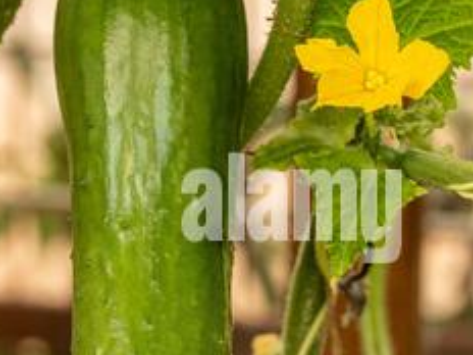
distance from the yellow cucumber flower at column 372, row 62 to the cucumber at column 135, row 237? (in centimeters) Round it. 8
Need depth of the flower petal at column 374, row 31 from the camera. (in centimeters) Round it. 68
